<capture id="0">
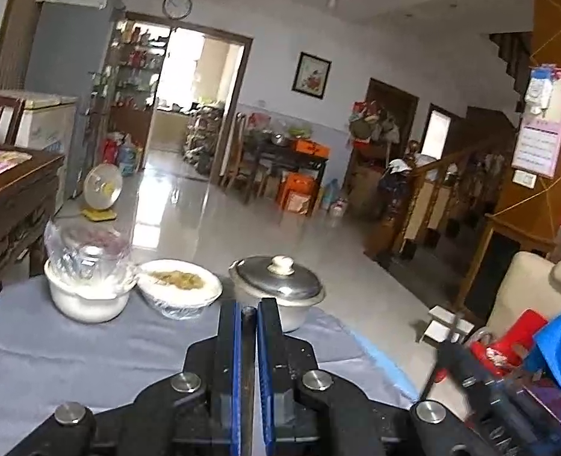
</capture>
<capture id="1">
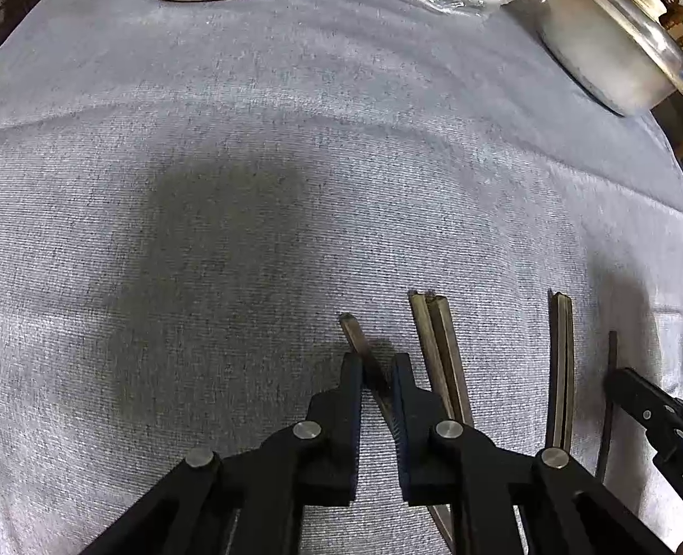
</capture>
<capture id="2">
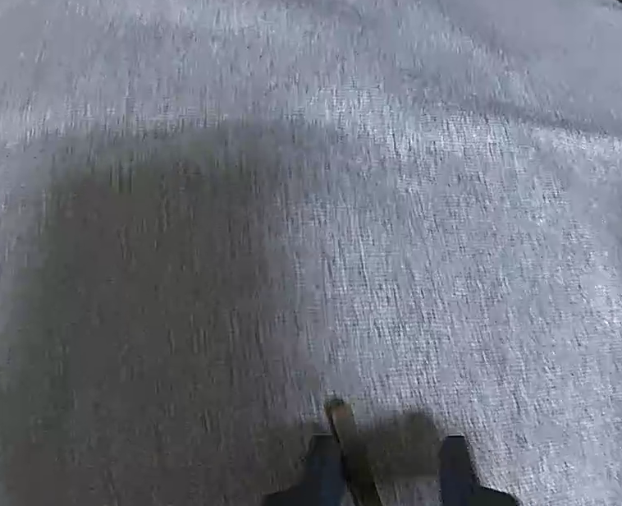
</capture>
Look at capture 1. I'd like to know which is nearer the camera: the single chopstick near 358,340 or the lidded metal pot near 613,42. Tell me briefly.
The single chopstick.

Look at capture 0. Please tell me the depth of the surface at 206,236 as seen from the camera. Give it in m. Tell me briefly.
3.05 m.

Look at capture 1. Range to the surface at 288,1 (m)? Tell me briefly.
0.18 m from the camera.

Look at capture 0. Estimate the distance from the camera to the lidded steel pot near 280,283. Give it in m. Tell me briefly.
About 0.78 m from the camera.

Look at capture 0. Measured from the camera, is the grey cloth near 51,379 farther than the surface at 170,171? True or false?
False.

